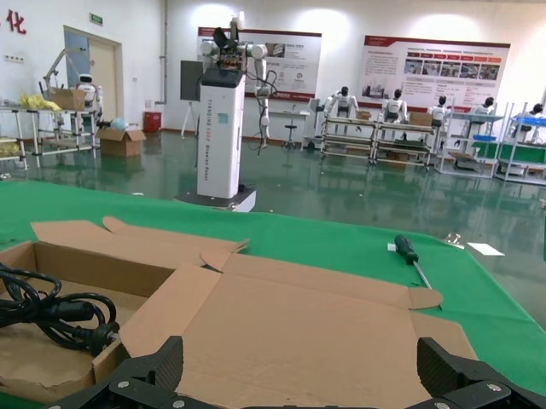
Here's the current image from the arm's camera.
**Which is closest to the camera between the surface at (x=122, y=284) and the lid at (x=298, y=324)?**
The lid at (x=298, y=324)

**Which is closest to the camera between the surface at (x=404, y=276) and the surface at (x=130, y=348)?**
The surface at (x=130, y=348)

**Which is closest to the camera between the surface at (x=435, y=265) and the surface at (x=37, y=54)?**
The surface at (x=435, y=265)

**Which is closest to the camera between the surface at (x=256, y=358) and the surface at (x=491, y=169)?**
The surface at (x=256, y=358)

